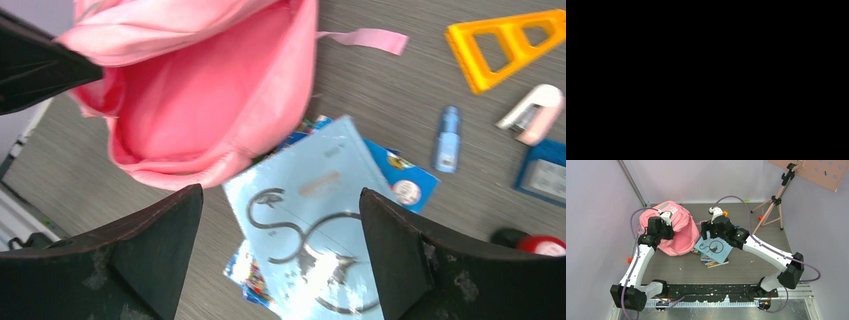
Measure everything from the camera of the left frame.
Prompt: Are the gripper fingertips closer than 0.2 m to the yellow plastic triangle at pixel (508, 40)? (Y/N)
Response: N.

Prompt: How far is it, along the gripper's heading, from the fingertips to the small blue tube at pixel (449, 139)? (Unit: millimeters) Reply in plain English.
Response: Moving straight along its axis, the tool tip reaches the level of the small blue tube at pixel (449, 139) after 162 mm.

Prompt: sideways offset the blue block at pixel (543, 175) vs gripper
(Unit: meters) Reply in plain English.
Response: The TCP must translate sideways to align with the blue block at pixel (543, 175), by 0.277 m to the right.

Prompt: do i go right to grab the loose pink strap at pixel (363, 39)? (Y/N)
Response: Y.

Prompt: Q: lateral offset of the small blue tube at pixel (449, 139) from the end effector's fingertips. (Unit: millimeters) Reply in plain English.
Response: The off-center distance of the small blue tube at pixel (449, 139) from the gripper centerline is 204 mm to the right.

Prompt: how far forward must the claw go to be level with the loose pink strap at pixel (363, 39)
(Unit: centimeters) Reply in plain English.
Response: In the gripper's forward direction, the gap from the tips to the loose pink strap at pixel (363, 39) measures 31.3 cm.

